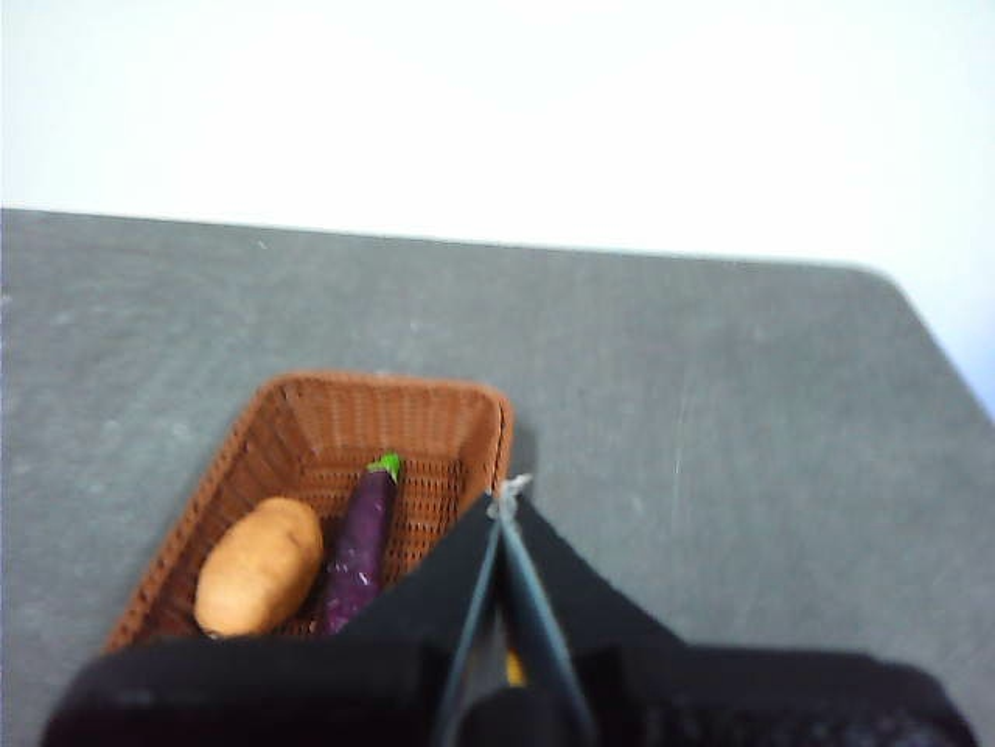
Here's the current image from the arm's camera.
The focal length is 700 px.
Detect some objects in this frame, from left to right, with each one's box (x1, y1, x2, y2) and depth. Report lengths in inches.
brown plastic basket: [106, 372, 513, 651], 21.4 in
brown potato: [194, 498, 323, 637], 15.4 in
purple eggplant: [317, 453, 401, 635], 16.1 in

